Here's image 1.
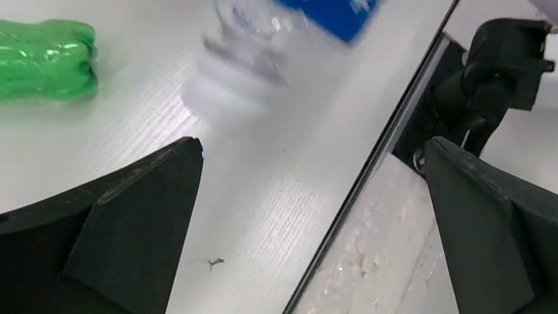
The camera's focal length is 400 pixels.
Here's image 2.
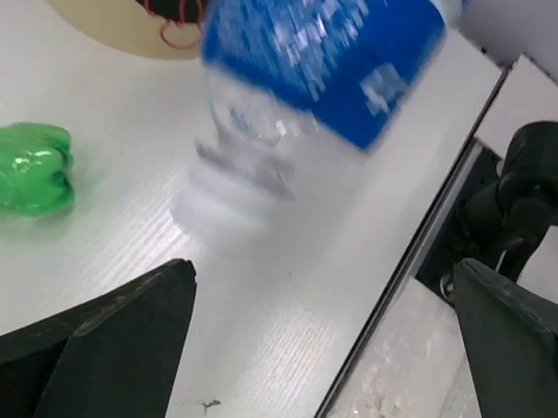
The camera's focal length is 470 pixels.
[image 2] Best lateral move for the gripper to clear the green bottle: right.
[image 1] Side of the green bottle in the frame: left.
